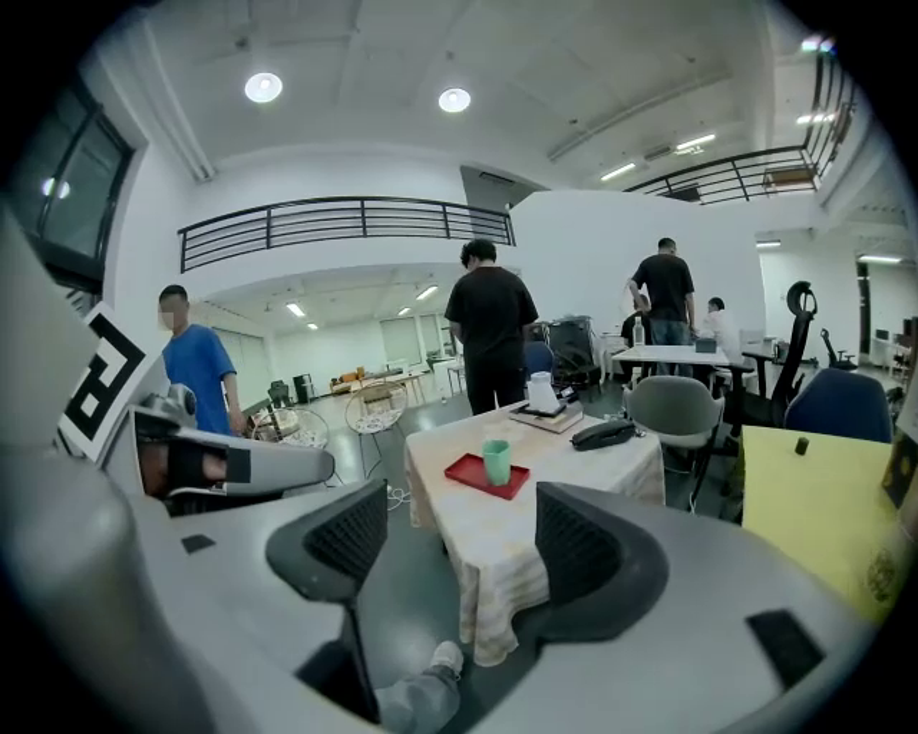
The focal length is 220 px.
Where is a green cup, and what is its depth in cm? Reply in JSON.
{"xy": [495, 468], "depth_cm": 44.0}
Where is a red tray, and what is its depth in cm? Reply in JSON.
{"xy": [466, 470], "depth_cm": 52.9}
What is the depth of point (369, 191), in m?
2.649
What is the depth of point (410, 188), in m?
2.962
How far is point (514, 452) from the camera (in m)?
0.585
